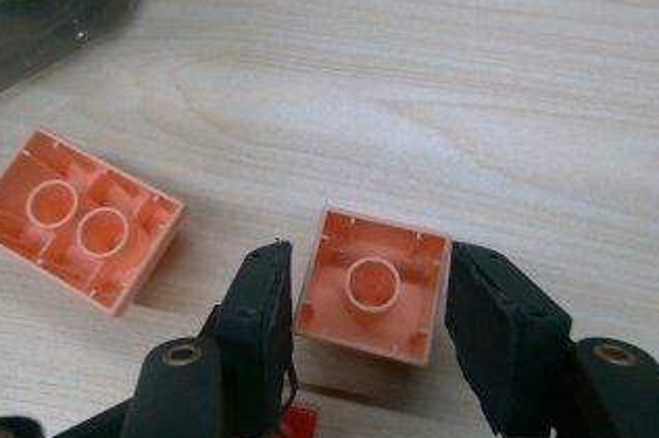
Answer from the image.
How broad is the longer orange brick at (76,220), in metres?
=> 0.030
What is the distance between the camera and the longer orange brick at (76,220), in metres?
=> 0.116
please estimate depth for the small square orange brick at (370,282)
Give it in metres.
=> 0.101
